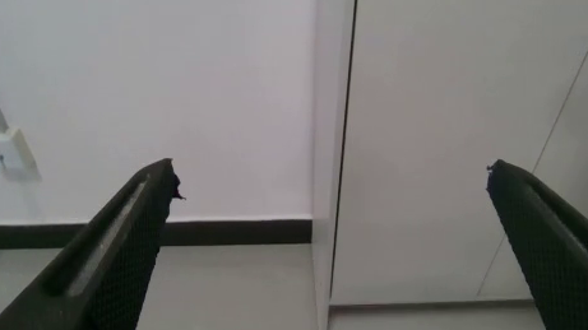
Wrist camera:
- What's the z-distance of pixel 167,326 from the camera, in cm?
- roughly 66.5 cm
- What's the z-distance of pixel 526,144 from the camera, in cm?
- roughly 41.9 cm
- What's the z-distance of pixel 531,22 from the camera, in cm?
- roughly 34.8 cm
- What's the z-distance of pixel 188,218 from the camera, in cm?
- roughly 76.0 cm
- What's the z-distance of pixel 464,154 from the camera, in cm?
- roughly 42.3 cm
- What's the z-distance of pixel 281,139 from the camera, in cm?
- roughly 67.4 cm
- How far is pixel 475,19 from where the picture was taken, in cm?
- roughly 34.4 cm
